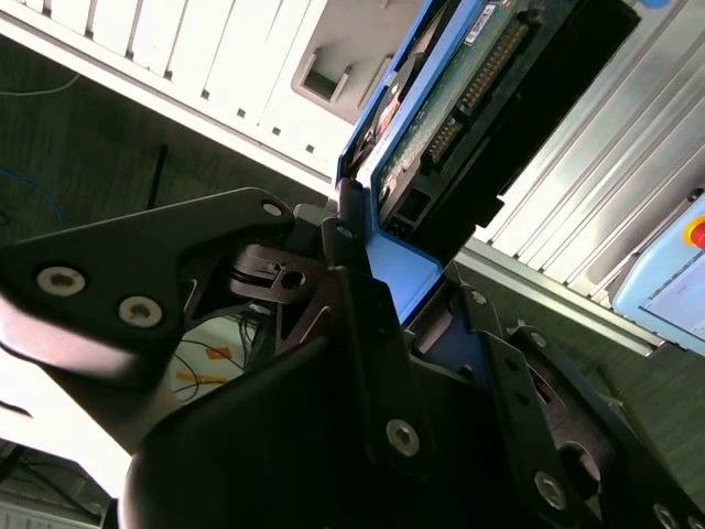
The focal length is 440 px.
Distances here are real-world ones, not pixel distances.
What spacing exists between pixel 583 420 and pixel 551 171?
0.43 m

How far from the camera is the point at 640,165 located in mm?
466

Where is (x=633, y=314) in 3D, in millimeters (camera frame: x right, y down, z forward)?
(339, 63, 518)

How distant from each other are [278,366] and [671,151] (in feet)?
1.76

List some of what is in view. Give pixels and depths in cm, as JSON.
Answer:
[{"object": "disk", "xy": [469, 77], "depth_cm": 12.1}]

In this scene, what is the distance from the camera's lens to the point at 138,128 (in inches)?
49.78

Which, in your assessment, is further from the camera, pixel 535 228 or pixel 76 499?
pixel 76 499

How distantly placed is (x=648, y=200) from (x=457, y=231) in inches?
18.38

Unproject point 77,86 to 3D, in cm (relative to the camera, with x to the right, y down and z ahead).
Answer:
(-77.2, -49.4, 121.4)

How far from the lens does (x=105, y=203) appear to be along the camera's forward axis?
4.591ft

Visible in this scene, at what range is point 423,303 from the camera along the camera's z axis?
144 millimetres

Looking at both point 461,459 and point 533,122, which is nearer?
point 461,459

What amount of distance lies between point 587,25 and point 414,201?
6.1 cm

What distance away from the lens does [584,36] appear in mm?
106

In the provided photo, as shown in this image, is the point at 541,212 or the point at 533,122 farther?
the point at 541,212

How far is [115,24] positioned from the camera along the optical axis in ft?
1.36

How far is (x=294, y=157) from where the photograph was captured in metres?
0.47

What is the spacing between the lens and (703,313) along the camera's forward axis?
521 mm
